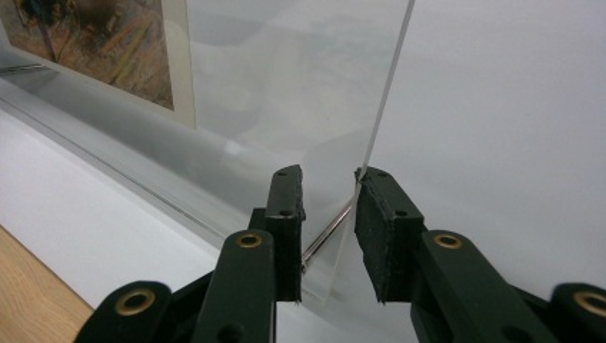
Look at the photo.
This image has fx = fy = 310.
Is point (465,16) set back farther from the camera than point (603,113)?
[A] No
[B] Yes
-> [B]
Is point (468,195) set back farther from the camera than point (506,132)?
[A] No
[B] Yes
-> [A]
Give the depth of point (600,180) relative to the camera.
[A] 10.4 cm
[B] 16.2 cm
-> [B]
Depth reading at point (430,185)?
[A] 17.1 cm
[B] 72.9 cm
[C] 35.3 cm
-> [A]
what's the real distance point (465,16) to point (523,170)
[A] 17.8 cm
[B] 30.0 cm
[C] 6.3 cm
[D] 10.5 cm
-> [A]
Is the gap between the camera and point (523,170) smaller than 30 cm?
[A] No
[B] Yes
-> [B]
